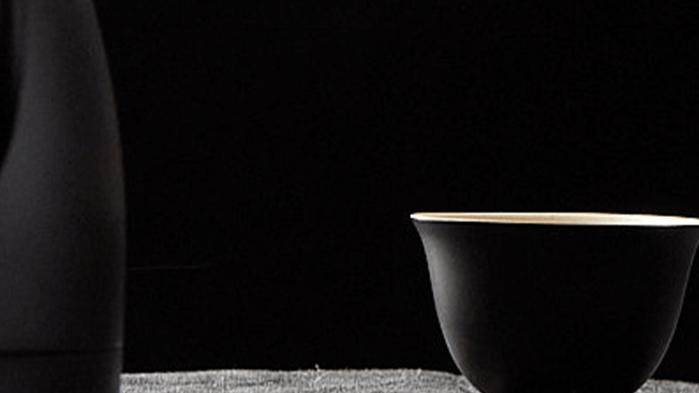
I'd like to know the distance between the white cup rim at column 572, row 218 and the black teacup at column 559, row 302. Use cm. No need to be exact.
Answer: 5cm
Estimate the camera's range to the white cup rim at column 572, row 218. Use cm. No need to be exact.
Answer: 81cm
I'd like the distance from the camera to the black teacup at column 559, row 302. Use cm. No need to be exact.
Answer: 77cm
